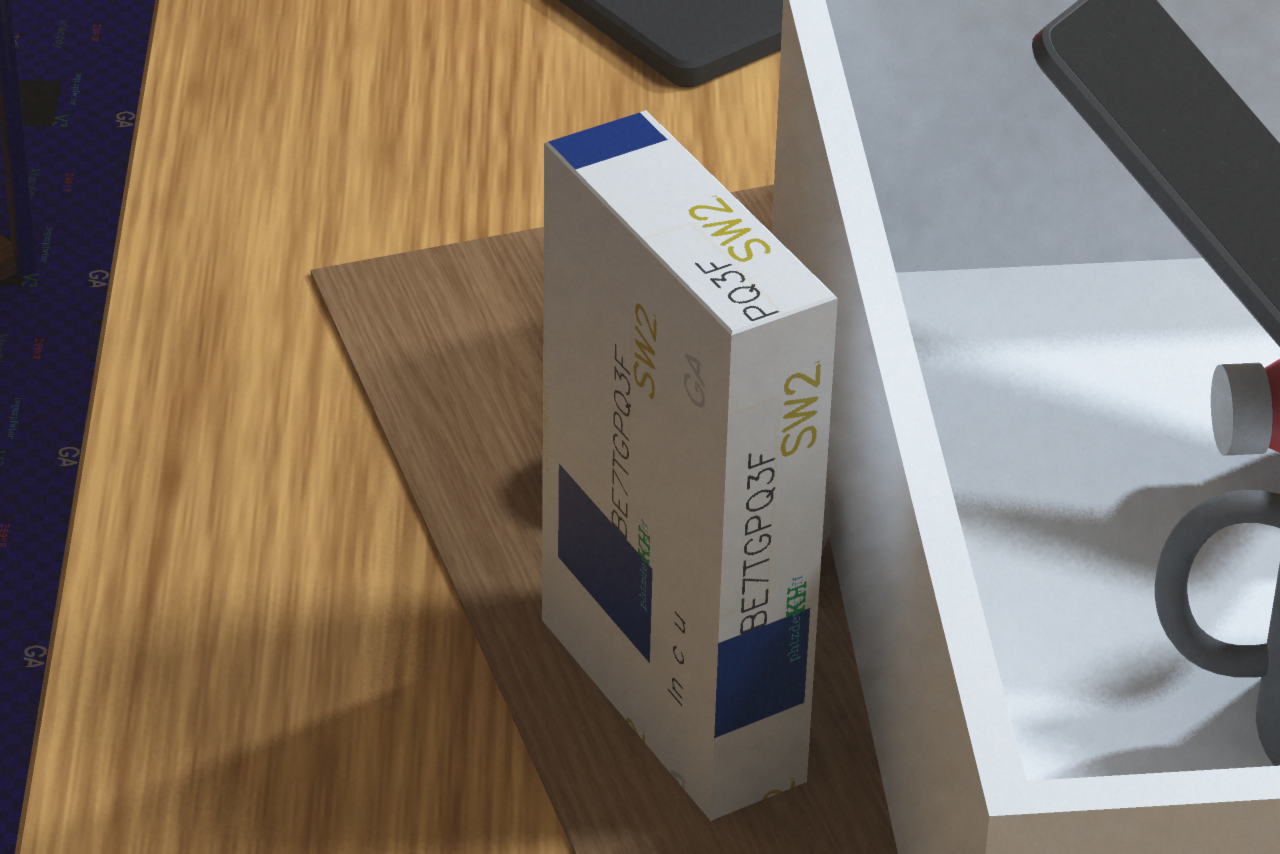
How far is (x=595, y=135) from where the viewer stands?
3.723 ft

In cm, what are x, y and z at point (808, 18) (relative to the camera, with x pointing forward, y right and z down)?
(130.6, 5.6, -13.6)

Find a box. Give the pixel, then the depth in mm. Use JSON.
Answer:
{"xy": [683, 458], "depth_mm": 1116}

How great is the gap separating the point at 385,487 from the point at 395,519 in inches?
0.66

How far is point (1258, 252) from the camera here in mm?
1229

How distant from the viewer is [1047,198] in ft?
4.523

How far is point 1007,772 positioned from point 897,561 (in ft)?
0.424

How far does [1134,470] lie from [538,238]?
0.239 metres

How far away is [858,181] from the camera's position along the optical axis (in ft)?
4.048

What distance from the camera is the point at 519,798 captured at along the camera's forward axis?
119.1 cm

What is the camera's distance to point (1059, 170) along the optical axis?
1371mm

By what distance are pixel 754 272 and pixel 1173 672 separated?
0.234m

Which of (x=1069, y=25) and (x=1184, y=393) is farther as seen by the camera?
(x=1184, y=393)

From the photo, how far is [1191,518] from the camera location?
116.5 cm

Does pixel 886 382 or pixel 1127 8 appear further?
pixel 1127 8

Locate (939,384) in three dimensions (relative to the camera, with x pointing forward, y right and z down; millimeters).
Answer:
(1343, 102, -15)

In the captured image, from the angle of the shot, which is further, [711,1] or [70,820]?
[711,1]

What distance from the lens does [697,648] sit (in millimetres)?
1149
